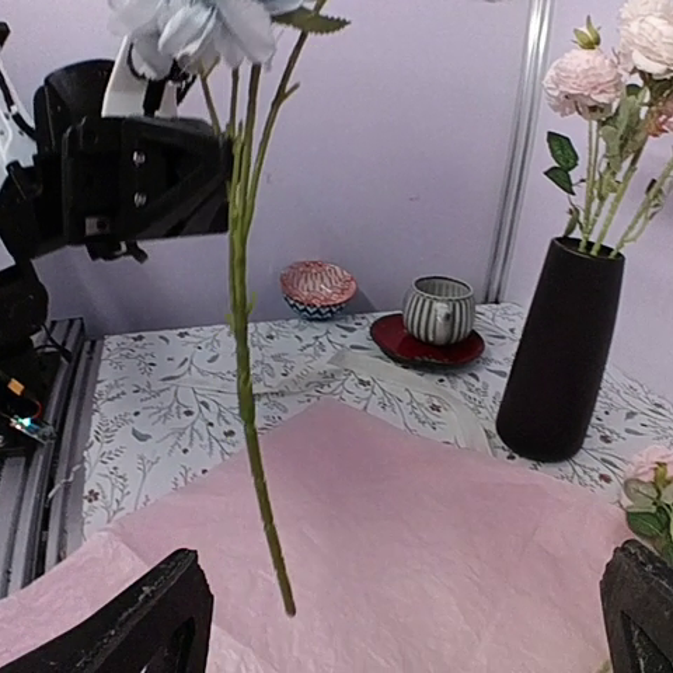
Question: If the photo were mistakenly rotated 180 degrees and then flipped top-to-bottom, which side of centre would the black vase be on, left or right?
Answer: left

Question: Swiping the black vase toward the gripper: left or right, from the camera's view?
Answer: left

